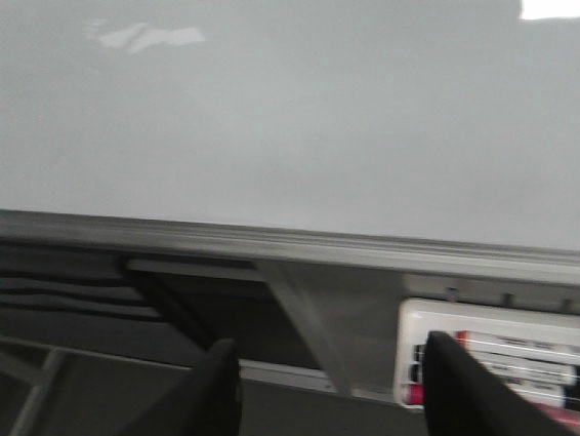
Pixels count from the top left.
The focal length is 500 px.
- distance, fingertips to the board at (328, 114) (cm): 16
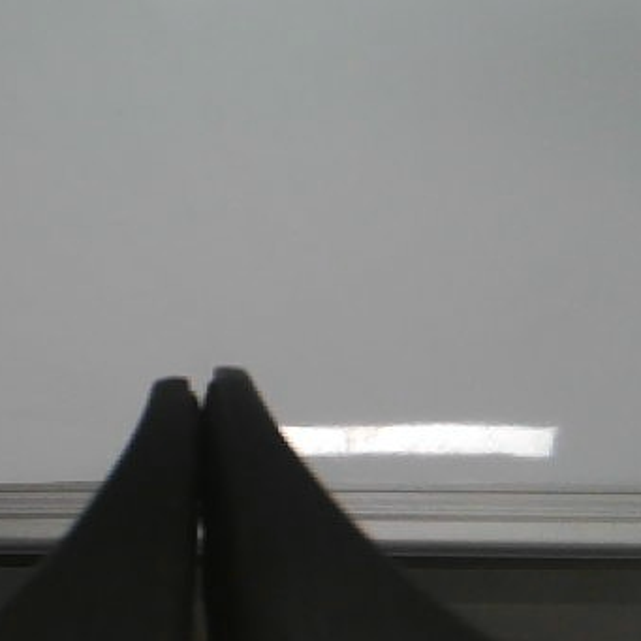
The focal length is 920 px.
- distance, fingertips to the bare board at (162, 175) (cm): 21
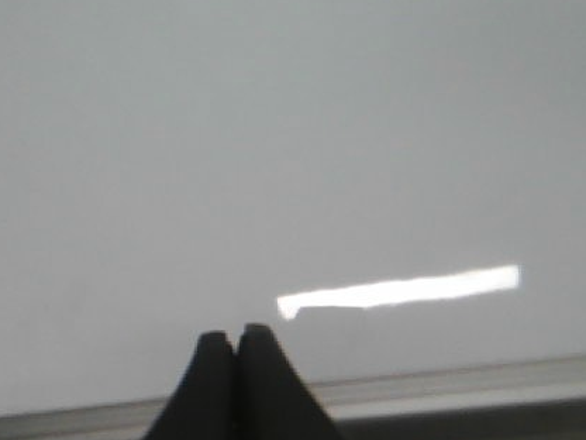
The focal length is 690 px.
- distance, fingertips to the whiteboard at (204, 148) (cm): 22
